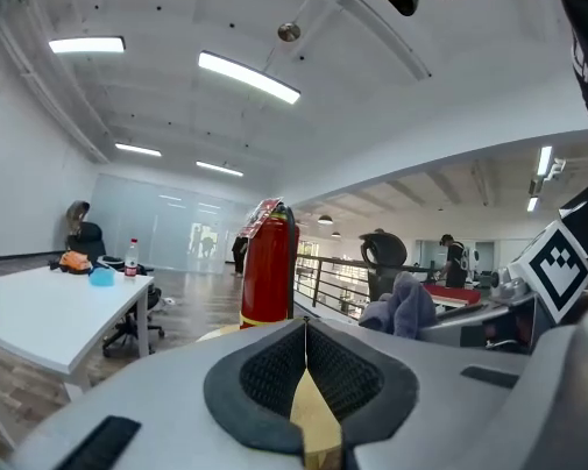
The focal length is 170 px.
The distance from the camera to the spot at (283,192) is 4.8 m.
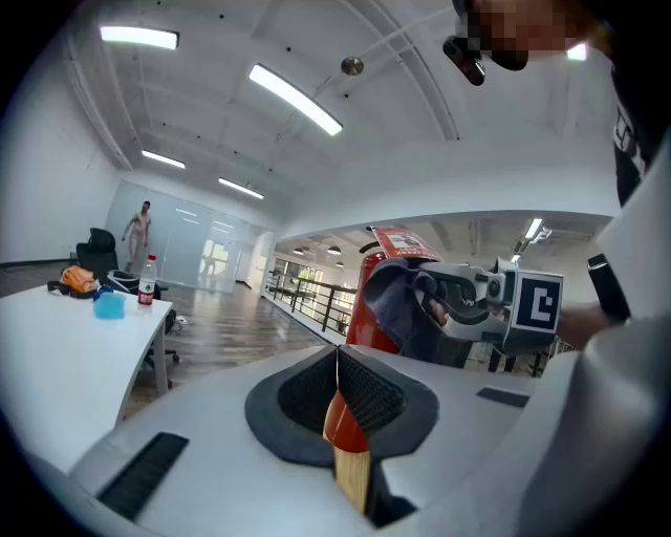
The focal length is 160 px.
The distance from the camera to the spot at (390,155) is 2.5 m.
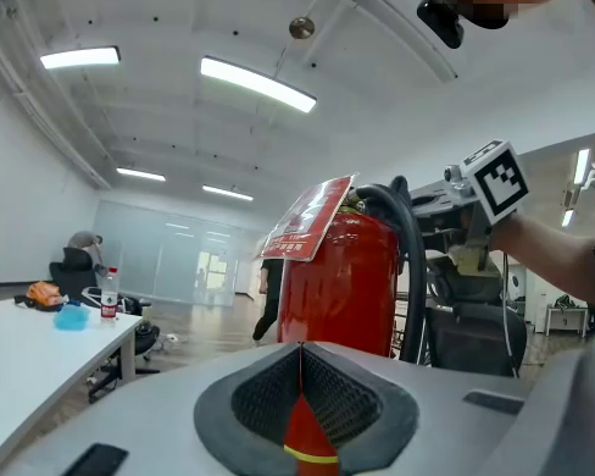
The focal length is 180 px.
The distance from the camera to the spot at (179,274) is 4.4 m.
